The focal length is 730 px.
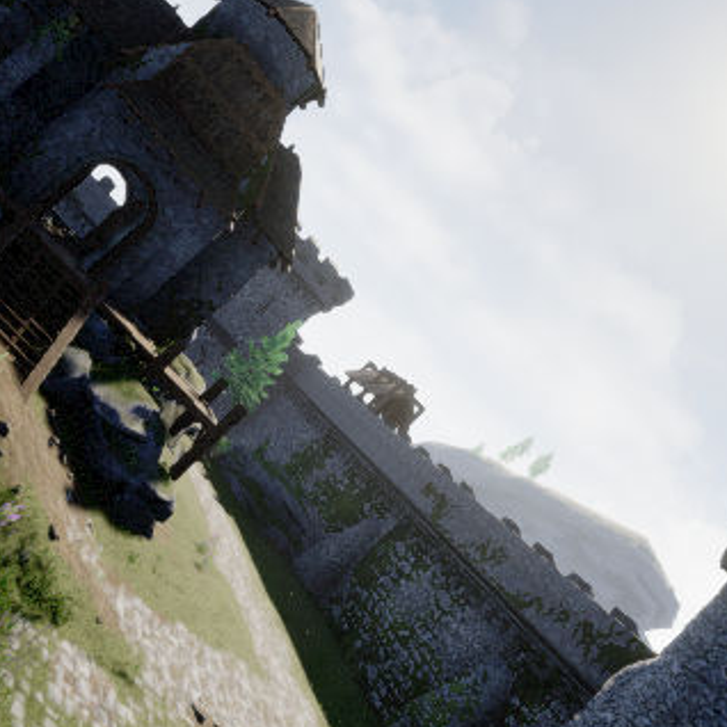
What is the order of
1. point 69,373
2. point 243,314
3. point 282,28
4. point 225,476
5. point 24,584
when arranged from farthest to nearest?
point 243,314 → point 225,476 → point 282,28 → point 69,373 → point 24,584

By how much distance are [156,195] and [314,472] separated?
34.6 meters

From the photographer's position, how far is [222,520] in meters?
36.8

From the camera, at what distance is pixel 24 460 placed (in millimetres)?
15781

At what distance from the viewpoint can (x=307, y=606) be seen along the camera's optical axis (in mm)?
40205

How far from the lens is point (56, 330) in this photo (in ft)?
61.6

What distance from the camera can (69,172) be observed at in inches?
860

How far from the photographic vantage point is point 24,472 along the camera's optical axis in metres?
15.6

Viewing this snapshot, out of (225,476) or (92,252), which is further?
(225,476)

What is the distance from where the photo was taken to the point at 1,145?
76.5ft

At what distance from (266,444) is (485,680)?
31805 mm

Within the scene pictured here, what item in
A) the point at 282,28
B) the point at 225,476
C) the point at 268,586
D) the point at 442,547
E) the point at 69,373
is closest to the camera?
the point at 69,373

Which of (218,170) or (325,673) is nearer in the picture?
(218,170)

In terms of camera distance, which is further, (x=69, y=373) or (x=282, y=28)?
(x=282, y=28)

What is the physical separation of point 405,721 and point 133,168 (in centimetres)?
2509

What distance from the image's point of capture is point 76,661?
14215 mm

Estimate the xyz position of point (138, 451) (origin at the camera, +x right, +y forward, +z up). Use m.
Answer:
(-6.77, 21.55, -2.51)

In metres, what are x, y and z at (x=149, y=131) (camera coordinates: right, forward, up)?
(-7.13, 22.66, 7.72)

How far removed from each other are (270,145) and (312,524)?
3179 centimetres

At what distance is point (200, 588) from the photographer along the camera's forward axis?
24801 mm

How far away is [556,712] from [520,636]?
11.2ft

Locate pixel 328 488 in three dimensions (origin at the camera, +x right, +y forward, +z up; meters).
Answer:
(-2.88, 52.53, -8.14)

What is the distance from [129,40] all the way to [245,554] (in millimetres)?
23716
